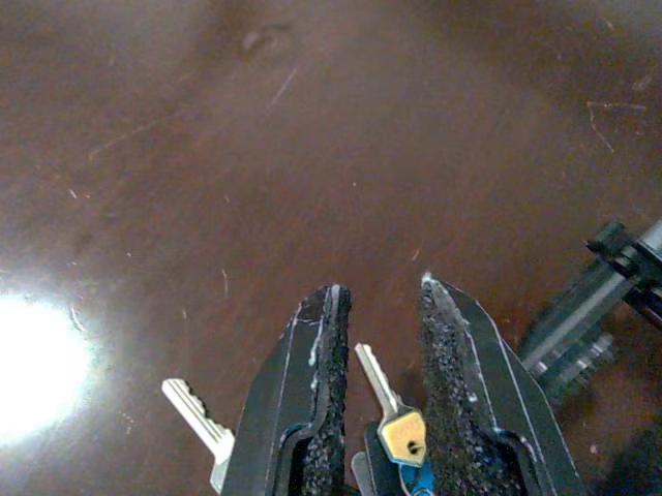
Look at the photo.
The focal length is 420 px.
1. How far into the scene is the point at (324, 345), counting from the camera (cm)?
~8.4 cm
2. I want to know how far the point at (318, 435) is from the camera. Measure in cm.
~6.8 cm
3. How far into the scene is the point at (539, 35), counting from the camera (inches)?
~11.5 in
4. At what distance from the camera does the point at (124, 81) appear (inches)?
~9.1 in
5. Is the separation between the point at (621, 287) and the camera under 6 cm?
no
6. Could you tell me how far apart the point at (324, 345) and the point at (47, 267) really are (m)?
~0.158 m
